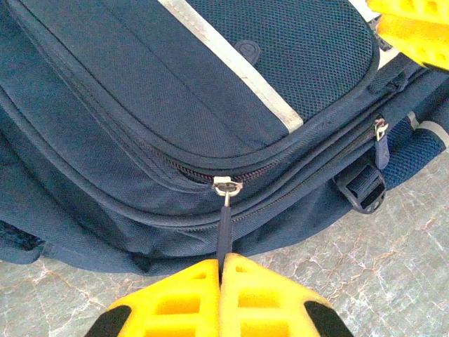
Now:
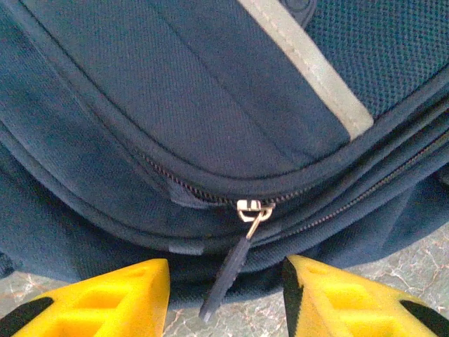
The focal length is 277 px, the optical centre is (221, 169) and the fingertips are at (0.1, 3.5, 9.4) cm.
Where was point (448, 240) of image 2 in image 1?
[348, 236]
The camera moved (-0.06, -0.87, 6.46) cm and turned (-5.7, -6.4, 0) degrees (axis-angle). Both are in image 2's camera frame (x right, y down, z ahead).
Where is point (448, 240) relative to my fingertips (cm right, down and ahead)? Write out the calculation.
Match in image 1: (348, 236)
Lens distortion: small
With the camera's turn undone = (348, 236) rotated by (5.7, 6.4, 0) degrees = (385, 211)
Parallax in x = 385 - 448 = -63 px
Pixels from centre = 385 - 221 = 164 px
Depth = (focal length * move right - pixels from centre * move ahead) / parallax = (277 * (-0.06) - 164 * 6.46) / (-63) = (-16.62 - 1059.44) / (-63) = -1076.06 / (-63) = 17.1 cm
Right of the camera ≈ 14.2 cm
Down from the camera ≈ 4.5 cm
From the fingertips = (right, down, depth) - fingertips = (14.2, 4.5, 17.1) - (0.1, 3.5, 9.4) = (14.1, 1.0, 7.7) cm
Between the fingers? no
